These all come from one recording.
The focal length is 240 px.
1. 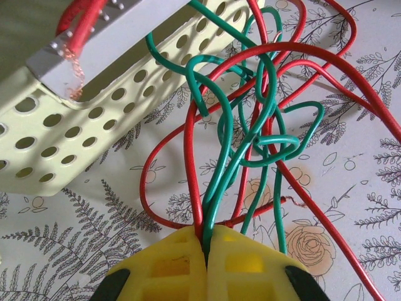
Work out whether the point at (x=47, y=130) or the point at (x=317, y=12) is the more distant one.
point at (x=317, y=12)
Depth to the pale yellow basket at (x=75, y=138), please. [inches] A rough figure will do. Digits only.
5
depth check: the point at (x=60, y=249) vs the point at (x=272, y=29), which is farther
point at (x=272, y=29)
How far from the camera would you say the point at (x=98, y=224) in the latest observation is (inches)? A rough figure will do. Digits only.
6
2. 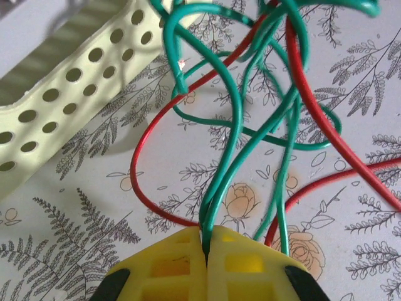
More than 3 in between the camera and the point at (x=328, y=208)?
yes
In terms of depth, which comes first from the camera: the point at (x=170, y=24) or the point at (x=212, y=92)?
point at (x=170, y=24)
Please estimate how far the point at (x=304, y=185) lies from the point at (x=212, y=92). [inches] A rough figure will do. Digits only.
3
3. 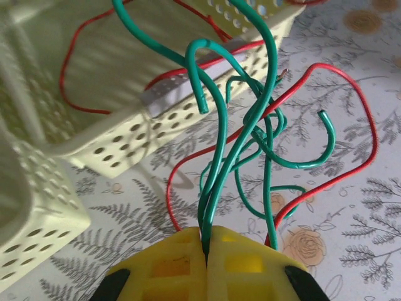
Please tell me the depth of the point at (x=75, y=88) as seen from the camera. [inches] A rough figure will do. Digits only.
10
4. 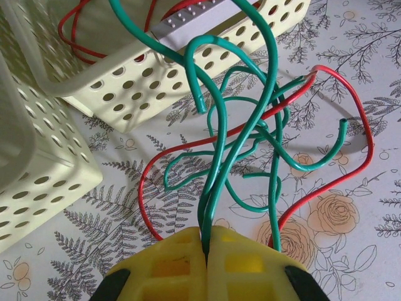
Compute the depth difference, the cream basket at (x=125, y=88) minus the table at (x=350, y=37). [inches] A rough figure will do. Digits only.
-2
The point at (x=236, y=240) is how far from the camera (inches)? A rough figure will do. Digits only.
3
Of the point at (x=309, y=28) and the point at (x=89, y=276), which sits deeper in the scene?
point at (x=309, y=28)
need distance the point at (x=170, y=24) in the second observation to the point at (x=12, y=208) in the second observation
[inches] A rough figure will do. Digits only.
6
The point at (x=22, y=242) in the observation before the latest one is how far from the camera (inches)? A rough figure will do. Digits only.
6
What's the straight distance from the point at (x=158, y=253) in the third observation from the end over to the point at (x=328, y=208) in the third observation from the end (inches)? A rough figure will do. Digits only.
4
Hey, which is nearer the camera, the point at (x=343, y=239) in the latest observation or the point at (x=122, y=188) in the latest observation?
point at (x=343, y=239) in the latest observation
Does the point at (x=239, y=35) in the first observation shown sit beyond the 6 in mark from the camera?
no
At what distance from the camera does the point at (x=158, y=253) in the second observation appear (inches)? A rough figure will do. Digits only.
3
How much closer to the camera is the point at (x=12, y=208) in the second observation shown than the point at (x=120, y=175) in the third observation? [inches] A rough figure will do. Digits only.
3
